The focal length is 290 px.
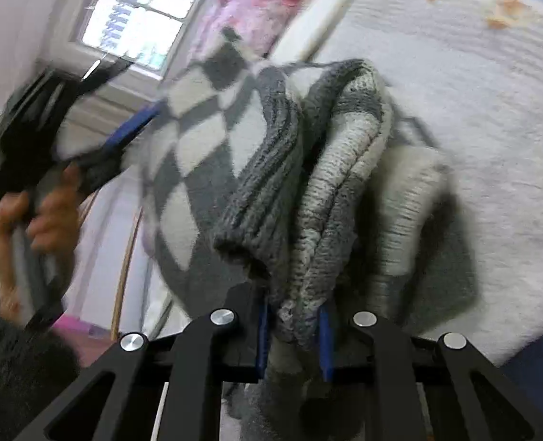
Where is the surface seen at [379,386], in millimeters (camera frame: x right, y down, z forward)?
(22, 36, 53)

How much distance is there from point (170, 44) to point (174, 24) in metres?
0.247

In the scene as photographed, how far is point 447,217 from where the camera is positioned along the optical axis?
155 millimetres

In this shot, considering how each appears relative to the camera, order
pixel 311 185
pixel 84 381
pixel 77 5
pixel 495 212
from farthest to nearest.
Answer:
pixel 77 5 → pixel 495 212 → pixel 311 185 → pixel 84 381

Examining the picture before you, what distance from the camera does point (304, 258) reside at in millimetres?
90

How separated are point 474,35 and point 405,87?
82 millimetres

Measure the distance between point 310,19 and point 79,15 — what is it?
11.783 feet

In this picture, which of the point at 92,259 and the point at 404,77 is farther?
the point at 92,259

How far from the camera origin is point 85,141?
302.0 centimetres

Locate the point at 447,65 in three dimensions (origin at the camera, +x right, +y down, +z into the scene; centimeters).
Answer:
(14.1, -12.1, 18.1)

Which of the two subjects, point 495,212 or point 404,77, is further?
point 404,77

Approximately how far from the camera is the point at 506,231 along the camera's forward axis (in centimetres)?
13.0

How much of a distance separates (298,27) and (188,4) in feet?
10.001

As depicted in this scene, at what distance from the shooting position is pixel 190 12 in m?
2.548

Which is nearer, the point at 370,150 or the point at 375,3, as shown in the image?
the point at 370,150

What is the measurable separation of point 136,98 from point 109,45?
807 millimetres

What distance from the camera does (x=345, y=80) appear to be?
10.1cm

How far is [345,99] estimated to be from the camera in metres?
0.101

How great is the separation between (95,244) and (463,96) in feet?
9.304

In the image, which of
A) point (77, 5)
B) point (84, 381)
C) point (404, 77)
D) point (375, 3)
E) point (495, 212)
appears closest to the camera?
point (84, 381)

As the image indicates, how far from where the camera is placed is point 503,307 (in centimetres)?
11.9

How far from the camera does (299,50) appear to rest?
0.430 m

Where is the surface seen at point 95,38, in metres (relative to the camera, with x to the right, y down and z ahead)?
(-2.127, -2.063, 2.523)
